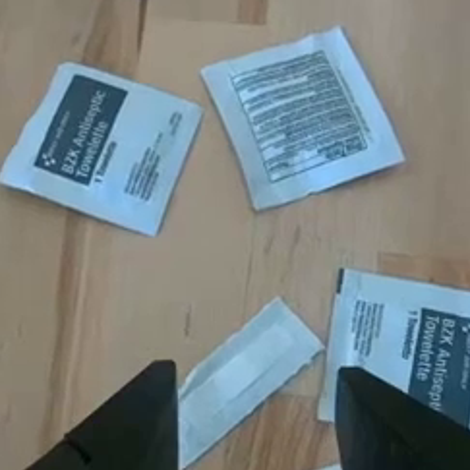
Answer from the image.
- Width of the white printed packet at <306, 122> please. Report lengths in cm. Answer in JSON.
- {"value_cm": 5}
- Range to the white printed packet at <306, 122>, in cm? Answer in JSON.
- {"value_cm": 21}
